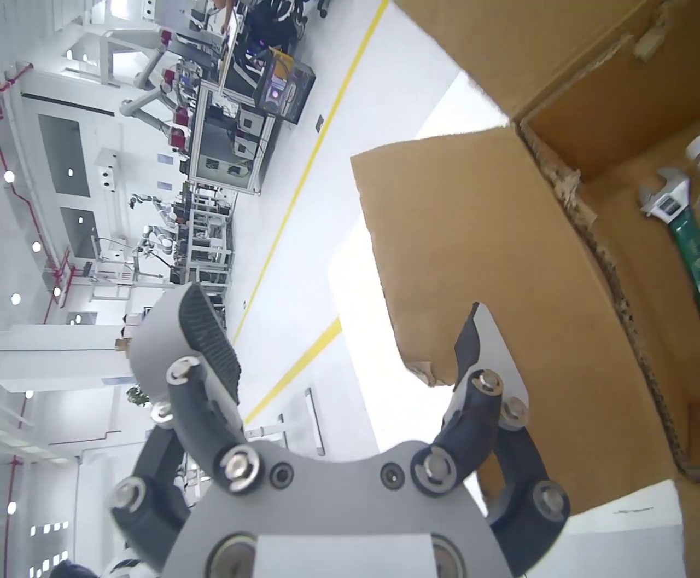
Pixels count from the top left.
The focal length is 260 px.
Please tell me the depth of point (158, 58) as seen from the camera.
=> Estimated at 267cm.
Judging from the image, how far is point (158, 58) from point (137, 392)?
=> Somewhere around 551cm.
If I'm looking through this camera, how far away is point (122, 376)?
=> It's 468cm away.
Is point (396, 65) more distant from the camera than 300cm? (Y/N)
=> N.
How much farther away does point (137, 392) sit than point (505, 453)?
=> The gap is 490cm.
